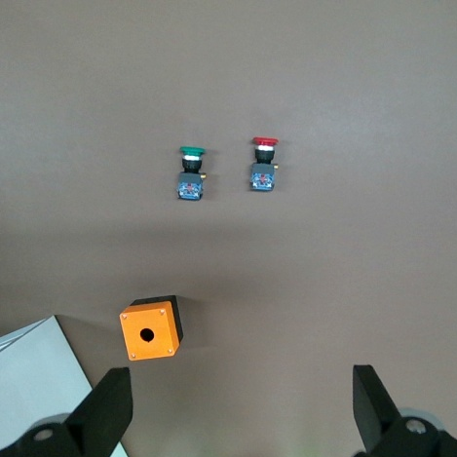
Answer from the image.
Operator: is the orange box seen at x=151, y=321 on the gripper's right side
Return a boolean.
Robot: False
Operator: Robot, is the red cap under 1 meter from your finger tips? Return a boolean.
Robot: True
Operator: If the hand keeps moving straight where it points, how far until the fingertips are level with the orange box (metres)? A rough figure will do. Answer in a sentence.
Robot: The along-axis distance from the fingertips to the orange box works out to 0.40 meters.
